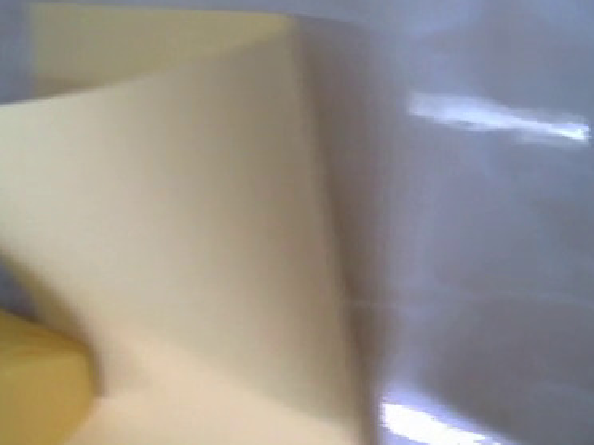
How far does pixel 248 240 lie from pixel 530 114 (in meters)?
0.052

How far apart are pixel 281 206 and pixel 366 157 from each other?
0.018 metres

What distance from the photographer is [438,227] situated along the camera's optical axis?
10.0cm

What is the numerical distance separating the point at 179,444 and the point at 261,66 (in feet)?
0.277

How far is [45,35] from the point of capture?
139mm

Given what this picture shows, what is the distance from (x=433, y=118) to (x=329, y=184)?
2.1 cm

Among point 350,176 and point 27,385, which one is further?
point 27,385

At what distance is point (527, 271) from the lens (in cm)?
9.4

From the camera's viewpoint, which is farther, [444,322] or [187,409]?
[187,409]

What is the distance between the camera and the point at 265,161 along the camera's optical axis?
112 mm

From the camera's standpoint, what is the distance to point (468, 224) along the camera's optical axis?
9.7 cm

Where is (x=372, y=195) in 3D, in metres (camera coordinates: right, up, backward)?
(0.013, 0.004, -0.105)

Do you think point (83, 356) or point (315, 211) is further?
point (83, 356)

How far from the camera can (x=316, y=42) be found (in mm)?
106

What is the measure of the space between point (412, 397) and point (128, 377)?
0.068 meters

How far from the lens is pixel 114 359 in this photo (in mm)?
142

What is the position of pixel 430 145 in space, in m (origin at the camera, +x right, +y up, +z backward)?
(0.021, 0.012, -0.099)

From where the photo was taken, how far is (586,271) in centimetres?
8.9

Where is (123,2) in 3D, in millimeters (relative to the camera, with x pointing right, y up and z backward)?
(-34, 43, -126)

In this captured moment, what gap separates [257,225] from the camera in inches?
4.48
